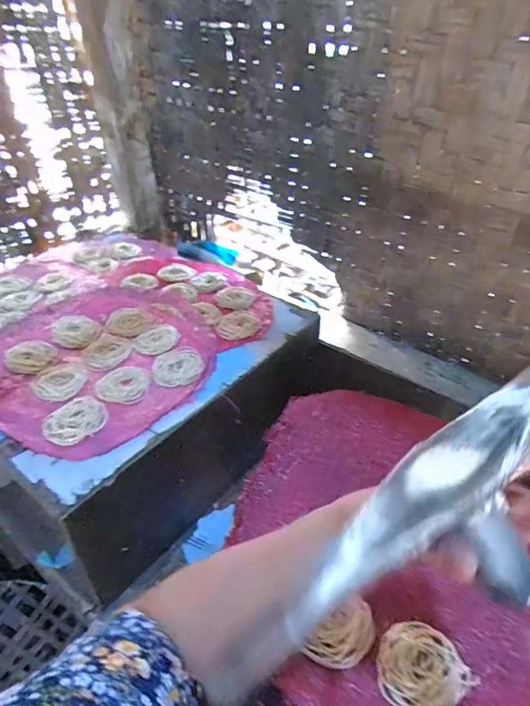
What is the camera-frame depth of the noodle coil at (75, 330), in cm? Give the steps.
Edge pixels: (50, 331), (101, 331)
Real span parallel to the image plane ≈ 8.4 cm
Span in pixels = 101 - 50 = 51 px
Focal length ≈ 440 px
Depth = focal length * real span / span in pixels = 440 * 8.4 / 51 = 72.5 cm
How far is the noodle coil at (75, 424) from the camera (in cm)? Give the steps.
Edge pixels: (46, 440), (103, 404)
Real span parallel to the image plane ≈ 8.8 cm
Span in pixels = sqrt((103 - 46)^2 + (440 - 404)^2) = 67 px
Depth = focal length * real span / span in pixels = 440 * 8.8 / 67 = 57.8 cm
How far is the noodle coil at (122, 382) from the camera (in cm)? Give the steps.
Edge pixels: (94, 385), (149, 385)
Real span parallel to the image plane ≈ 8.0 cm
Span in pixels = 149 - 94 = 55 px
Depth = focal length * real span / span in pixels = 440 * 8.0 / 55 = 64.0 cm
